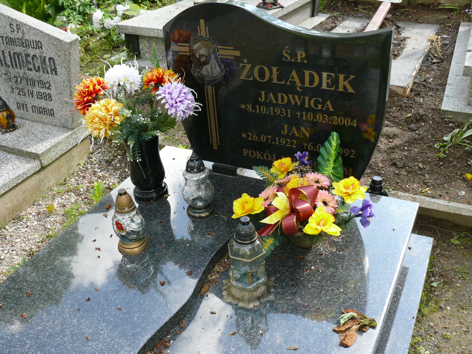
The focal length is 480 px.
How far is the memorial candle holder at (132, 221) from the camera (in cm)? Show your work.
Opposite edges: (119, 188), (136, 254)
Actual size ~ 23.6 cm
Size in pixels = sqrt((136 - 119)**2 + (254 - 188)**2) = 68 px
Distance from the camera = focal length * actual size / size in pixels = 480 * 23.6 / 68 = 166.6 cm
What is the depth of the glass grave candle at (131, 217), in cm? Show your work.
Opposite edges: (120, 188), (136, 253)
Actual size ~ 23.7 cm
Size in pixels = sqrt((136 - 120)**2 + (253 - 188)**2) = 67 px
Distance from the camera = focal length * actual size / size in pixels = 480 * 23.7 / 67 = 169.8 cm
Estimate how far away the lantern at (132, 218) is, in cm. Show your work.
Opposite edges: (119, 189), (136, 254)
Actual size ~ 23.7 cm
Size in pixels = sqrt((136 - 119)**2 + (254 - 189)**2) = 67 px
Distance from the camera = focal length * actual size / size in pixels = 480 * 23.7 / 67 = 169.8 cm
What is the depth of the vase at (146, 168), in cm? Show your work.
Opposite edges: (141, 142), (152, 200)
Actual size ~ 24.6 cm
Size in pixels = sqrt((152 - 141)**2 + (200 - 142)**2) = 59 px
Distance from the camera = focal length * actual size / size in pixels = 480 * 24.6 / 59 = 200.1 cm
